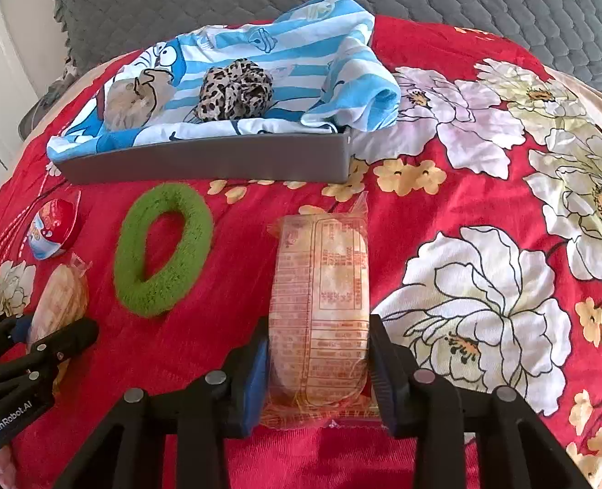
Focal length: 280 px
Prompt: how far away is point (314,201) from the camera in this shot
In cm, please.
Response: 16.0 cm

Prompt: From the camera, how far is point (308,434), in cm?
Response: 9.6 cm

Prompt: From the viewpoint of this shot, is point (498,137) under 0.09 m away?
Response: no

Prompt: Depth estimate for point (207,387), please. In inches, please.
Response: 2.9 in

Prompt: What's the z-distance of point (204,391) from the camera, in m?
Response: 0.071 m

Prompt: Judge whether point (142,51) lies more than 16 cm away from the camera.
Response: yes

